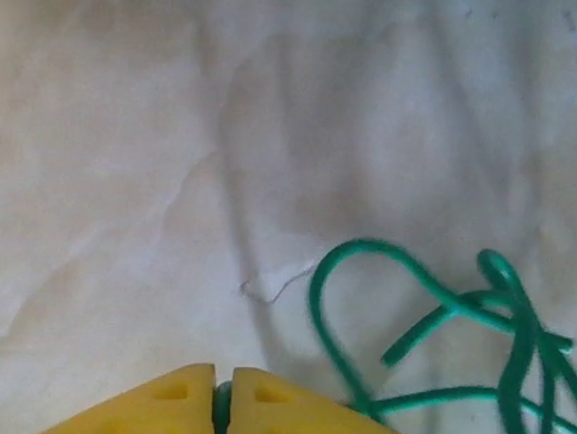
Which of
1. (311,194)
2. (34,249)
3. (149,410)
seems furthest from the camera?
(311,194)

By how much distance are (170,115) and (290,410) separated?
0.215 feet

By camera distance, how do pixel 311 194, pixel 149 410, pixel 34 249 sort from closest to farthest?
pixel 149 410, pixel 34 249, pixel 311 194

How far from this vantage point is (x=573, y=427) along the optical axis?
0.147m

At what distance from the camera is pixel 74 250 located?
0.104 meters

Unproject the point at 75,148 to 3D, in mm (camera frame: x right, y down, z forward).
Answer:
(-43, -14, 106)

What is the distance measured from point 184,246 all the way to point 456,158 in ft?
0.236

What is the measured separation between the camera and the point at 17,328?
0.099 metres

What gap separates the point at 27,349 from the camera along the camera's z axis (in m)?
0.100

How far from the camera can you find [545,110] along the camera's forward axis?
6.05 inches

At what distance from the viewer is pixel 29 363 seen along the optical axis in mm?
100

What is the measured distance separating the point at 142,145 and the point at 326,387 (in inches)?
2.59

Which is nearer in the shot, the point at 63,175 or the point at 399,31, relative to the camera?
the point at 63,175

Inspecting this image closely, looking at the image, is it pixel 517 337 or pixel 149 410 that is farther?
pixel 517 337

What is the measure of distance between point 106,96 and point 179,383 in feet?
0.196

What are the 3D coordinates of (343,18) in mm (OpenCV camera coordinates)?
(13, -47, 132)

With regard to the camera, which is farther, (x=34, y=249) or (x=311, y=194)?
(x=311, y=194)

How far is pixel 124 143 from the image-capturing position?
0.109m

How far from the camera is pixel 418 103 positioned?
0.138 m

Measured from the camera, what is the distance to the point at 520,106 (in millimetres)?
150

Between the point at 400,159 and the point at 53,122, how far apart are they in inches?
3.13

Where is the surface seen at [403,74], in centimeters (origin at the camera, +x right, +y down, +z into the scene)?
(2.8, -3.5, 13.7)

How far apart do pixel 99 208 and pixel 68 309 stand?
2.1cm
